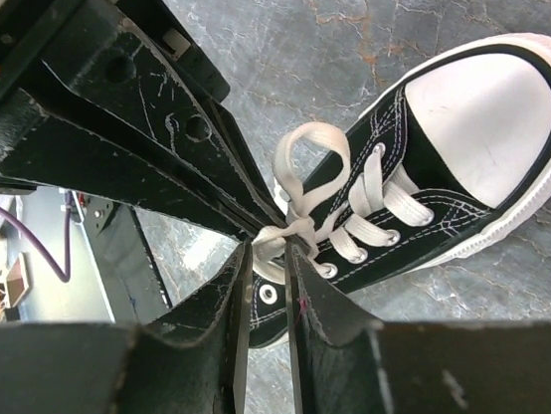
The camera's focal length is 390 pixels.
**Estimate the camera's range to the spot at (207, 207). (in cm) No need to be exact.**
14

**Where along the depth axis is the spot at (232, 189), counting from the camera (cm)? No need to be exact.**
14

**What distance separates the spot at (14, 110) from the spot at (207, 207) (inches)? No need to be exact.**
3

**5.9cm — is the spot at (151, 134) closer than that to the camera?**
no

